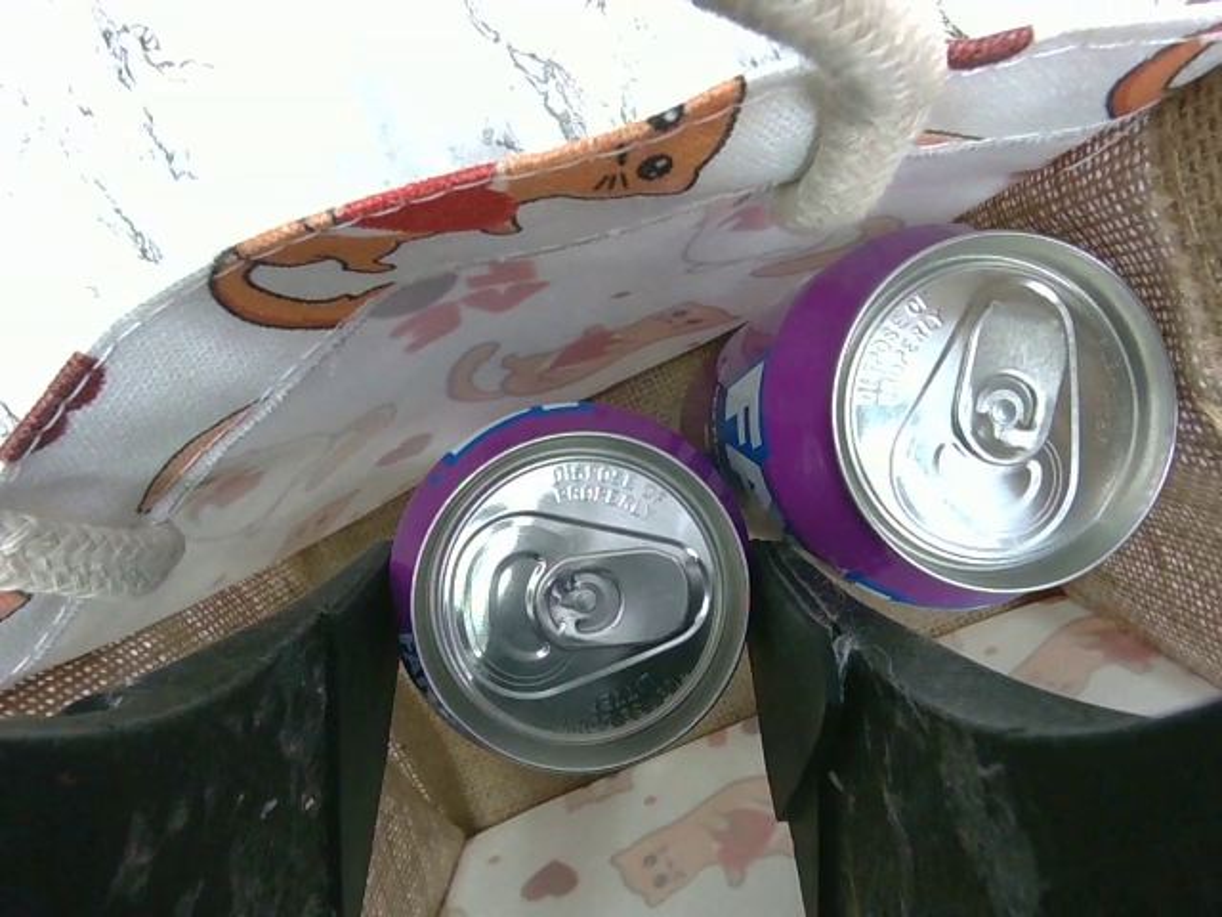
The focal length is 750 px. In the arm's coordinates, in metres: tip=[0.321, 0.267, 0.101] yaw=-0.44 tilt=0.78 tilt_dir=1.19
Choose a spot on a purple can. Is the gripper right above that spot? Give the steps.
Purple can: pixel (569, 591)
Where the gripper would land: (580, 554)
Offset right in the picture: about 0.000 m
Offset up in the picture: about 0.001 m
Picture right, in the arm's axes = (cos(yaw), sin(yaw)) = (cos(-0.44), sin(-0.44)) = (0.905, -0.426)
Picture up, in the arm's axes = (-sin(yaw), cos(yaw)) = (0.426, 0.905)
Move = offset right * picture right + offset up * picture up = 0.000 * (0.905, -0.426) + 0.001 * (0.426, 0.905) = (0.000, 0.001) m
Goal = tip + move = (0.321, 0.267) + (0.000, 0.001) = (0.321, 0.268) m
Length of the move = sqrt(0.000^2 + 0.001^2) = 0.001 m
Lined up (within 0.02 m)? 0.001 < 0.02, so yes
